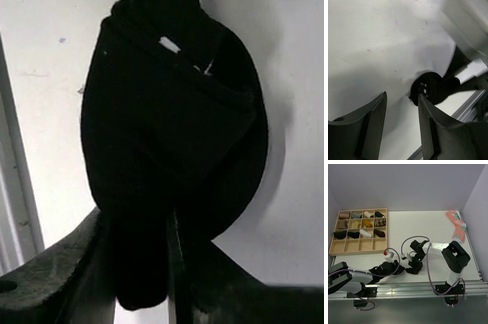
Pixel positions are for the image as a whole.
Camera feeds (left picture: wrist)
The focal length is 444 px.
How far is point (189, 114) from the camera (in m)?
0.107
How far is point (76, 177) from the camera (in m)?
0.173
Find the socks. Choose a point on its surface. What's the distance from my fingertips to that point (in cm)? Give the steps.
Where the fingertips would meet: pixel (143, 206), depth ≈ 14.9 cm
Socks: pixel (173, 125), depth ≈ 10.9 cm
Ahead = object depth - fingertip depth = 10.9 - 14.9 = -4.0 cm
Right of the fingertips ≈ 0.9 cm
Down from the fingertips ≈ -2.5 cm
Distance = √(ahead² + right² + down²) = √((-4.0)² + 0.9² + (-2.5)²) = 4.8 cm
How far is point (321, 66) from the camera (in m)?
0.110
